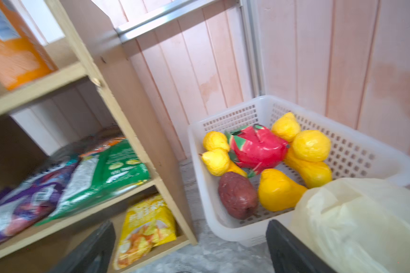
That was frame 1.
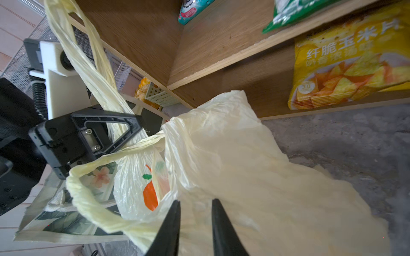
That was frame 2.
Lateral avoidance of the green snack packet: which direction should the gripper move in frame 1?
right

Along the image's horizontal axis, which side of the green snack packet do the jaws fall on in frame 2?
left

